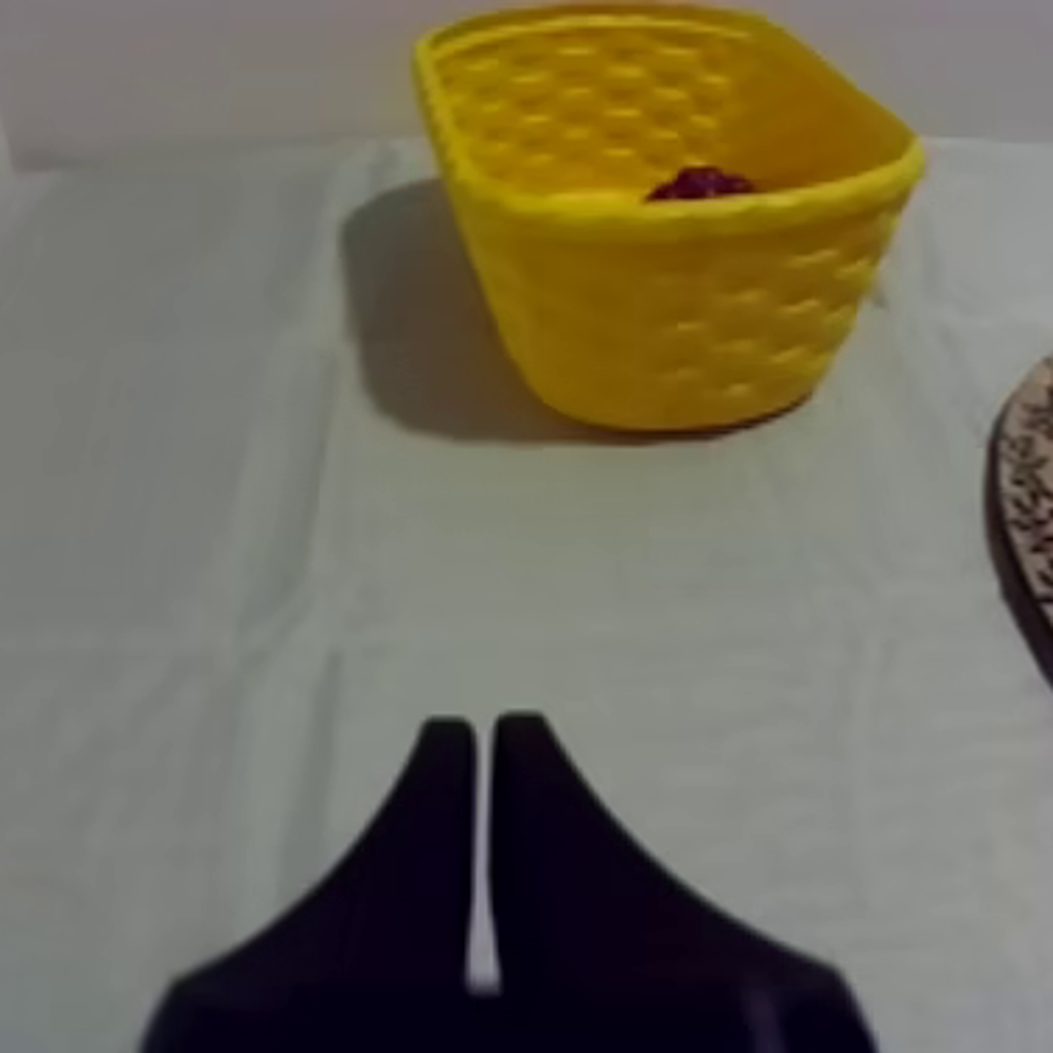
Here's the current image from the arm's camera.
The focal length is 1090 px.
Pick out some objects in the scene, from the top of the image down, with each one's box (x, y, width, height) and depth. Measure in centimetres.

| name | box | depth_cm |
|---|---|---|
| yellow basket | [414, 6, 510, 422] | 54.9 |
| purple grape bunch | [647, 165, 109, 37] | 47.9 |

